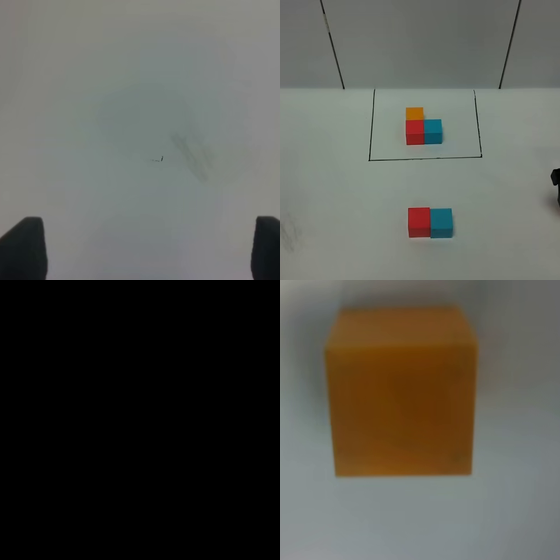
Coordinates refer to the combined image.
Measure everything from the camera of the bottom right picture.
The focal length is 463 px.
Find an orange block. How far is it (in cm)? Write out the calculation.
Location: (400, 392)
Edge pixels: (327, 391), (476, 389)
Apparent span = sqrt((476 - 327)**2 + (391 - 389)**2) = 149 px
Real span ~ 3.8 cm
Depth = focal length * real span / apparent span = 463 * 3.8 / 149 = 11.8 cm
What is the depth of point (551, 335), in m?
0.149
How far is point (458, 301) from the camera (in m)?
0.148
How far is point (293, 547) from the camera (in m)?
0.181
